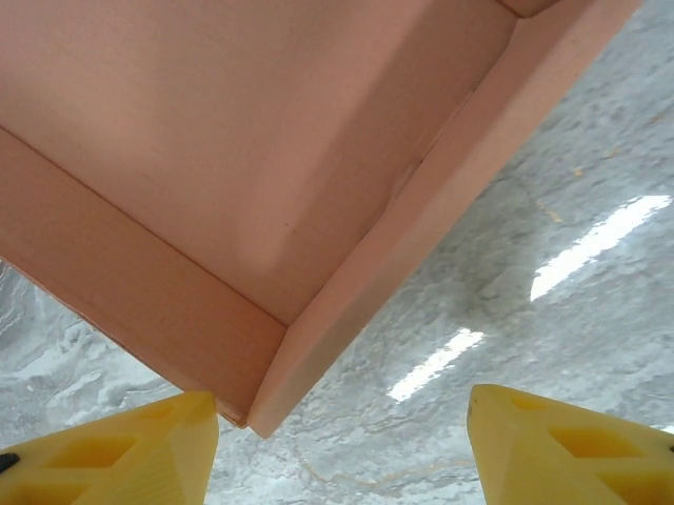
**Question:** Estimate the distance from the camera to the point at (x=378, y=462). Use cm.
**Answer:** About 13.6 cm from the camera.

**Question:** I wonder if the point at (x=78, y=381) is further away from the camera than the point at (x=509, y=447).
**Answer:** yes

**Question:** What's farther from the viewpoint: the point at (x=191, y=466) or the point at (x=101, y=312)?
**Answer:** The farther one is the point at (x=101, y=312).

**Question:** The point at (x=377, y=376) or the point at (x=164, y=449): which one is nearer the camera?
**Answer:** The point at (x=164, y=449) is in front.

